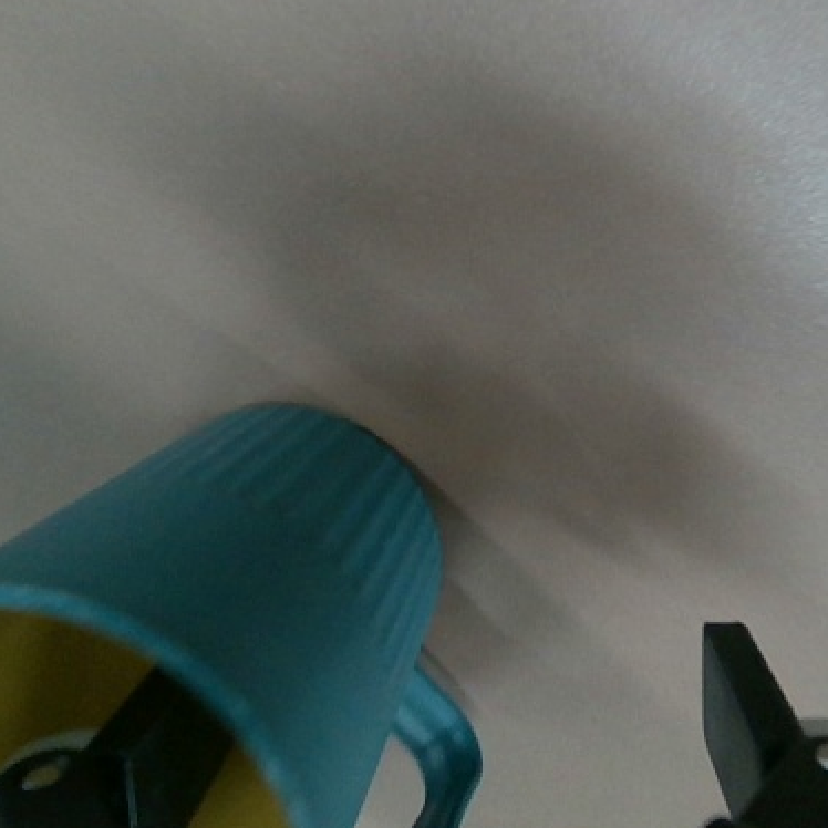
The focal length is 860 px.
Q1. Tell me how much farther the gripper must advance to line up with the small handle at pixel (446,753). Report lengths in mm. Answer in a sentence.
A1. In the gripper's forward direction, the gap from the tips to the small handle at pixel (446,753) measures 44 millimeters.

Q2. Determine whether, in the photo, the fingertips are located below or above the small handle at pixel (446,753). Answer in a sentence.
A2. In the photo, the fingertips are above the small handle at pixel (446,753).

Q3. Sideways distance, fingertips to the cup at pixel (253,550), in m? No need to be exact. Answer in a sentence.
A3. Relative to the jaws, the side-to-side position of the cup at pixel (253,550) is 0.03 meters to the left.

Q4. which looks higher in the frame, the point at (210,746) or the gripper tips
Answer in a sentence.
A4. The gripper tips are higher in the frame.

